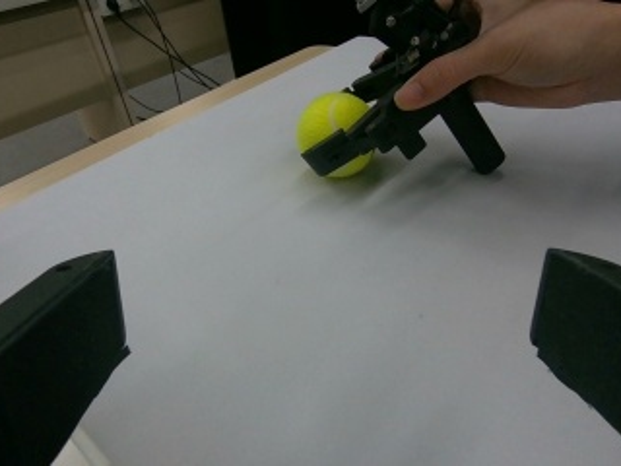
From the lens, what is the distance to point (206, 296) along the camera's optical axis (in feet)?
0.876

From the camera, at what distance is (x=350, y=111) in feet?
1.055

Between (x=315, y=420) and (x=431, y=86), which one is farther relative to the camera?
(x=431, y=86)

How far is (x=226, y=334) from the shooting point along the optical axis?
9.53 inches

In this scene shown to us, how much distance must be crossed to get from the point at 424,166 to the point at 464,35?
11.6 cm

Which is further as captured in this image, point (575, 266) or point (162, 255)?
point (162, 255)

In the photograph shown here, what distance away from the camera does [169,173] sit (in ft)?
1.293

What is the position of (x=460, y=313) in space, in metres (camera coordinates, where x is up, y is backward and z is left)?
(-0.046, -0.244, -0.086)

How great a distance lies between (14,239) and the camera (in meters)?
0.330

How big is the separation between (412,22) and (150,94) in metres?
1.583

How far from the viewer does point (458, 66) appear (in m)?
0.260

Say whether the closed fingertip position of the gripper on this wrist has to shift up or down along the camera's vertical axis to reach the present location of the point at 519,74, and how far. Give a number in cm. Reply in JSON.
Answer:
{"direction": "up", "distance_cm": 10.6}

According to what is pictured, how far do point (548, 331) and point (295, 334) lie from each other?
0.540 feet

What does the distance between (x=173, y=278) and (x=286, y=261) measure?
77 mm

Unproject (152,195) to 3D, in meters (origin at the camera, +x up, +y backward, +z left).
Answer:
(0.033, -0.366, 0.140)

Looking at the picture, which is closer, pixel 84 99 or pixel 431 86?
pixel 431 86

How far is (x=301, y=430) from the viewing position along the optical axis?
0.643ft

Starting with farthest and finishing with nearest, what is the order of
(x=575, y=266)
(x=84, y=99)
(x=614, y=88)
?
(x=84, y=99) > (x=614, y=88) > (x=575, y=266)

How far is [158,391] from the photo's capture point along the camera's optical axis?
21.6cm

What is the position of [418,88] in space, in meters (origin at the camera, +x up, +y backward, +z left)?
(0.090, -0.265, -0.067)

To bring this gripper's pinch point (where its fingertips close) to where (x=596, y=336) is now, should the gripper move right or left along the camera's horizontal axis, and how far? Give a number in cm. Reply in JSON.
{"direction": "right", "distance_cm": 4.7}

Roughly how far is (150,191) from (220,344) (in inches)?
7.57

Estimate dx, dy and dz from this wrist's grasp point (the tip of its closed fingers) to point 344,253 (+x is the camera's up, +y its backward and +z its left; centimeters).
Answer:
(-0.6, -17.7, -1.8)

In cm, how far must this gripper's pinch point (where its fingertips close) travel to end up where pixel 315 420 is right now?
11.8

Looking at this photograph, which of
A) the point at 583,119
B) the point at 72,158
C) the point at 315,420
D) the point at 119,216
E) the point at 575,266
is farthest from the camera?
the point at 72,158

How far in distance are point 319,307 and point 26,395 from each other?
201mm

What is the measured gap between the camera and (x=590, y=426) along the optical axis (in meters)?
0.191
